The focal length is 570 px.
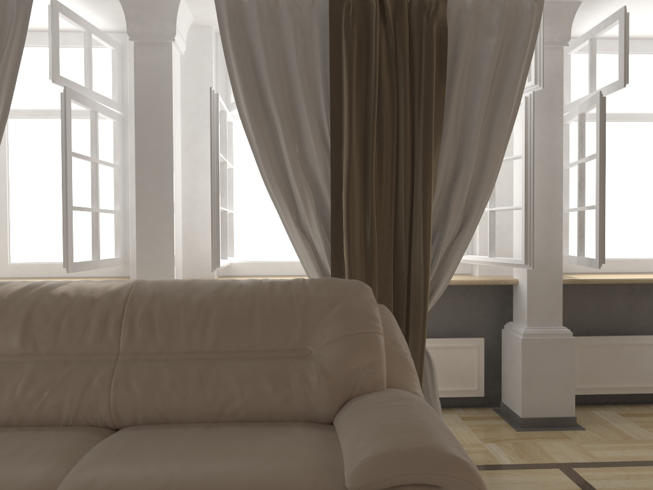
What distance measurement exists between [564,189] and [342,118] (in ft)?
5.63

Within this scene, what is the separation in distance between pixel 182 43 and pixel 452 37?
1.46 meters

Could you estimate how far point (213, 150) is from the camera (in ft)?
9.21

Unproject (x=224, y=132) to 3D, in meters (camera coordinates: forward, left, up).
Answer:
(3.13, 0.57, 0.62)

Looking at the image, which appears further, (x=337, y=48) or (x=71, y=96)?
(x=71, y=96)

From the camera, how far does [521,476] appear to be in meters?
2.47

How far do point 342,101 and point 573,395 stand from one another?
2.02 meters

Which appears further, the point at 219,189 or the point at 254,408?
the point at 219,189

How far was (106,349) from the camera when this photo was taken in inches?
74.4

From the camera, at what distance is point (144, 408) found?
71.0 inches

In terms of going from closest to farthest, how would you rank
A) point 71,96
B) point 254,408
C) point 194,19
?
1. point 254,408
2. point 71,96
3. point 194,19

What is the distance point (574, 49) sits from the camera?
342 centimetres

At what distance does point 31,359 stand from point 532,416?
2.48 meters

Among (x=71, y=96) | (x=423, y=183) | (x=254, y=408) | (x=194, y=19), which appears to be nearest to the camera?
(x=254, y=408)

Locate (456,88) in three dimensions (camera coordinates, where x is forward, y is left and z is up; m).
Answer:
(2.69, -0.62, 0.74)

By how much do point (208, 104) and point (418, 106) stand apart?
4.46 feet

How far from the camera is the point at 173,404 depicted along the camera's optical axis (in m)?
1.81

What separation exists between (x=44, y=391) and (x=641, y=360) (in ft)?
10.6

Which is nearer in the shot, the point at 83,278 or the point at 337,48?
the point at 337,48

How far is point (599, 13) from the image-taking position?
3193 mm

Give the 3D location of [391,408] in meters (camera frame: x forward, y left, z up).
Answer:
(1.63, -0.19, -0.47)

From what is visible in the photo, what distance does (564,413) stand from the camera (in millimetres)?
3087

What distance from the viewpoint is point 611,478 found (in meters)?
2.45
